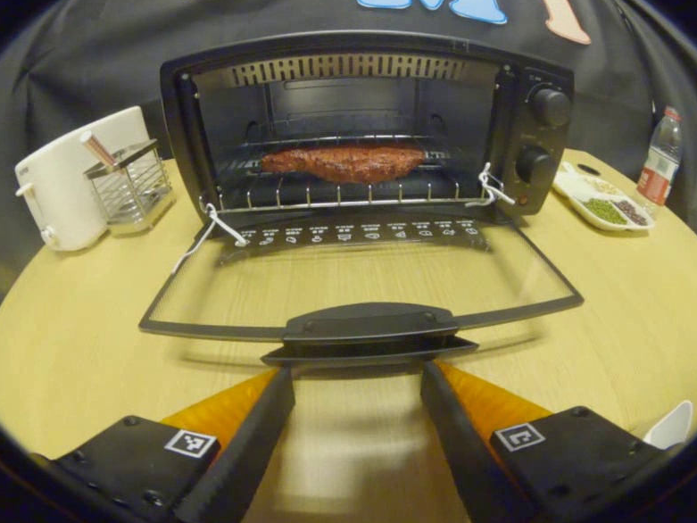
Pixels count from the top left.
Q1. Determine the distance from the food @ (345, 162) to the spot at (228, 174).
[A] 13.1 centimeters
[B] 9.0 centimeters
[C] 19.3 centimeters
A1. [A]

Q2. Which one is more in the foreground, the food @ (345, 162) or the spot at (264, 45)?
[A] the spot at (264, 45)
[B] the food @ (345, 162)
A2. [A]

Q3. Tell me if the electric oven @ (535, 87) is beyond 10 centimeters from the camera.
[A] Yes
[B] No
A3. [A]

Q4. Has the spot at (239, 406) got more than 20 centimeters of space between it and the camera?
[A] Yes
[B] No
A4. [B]

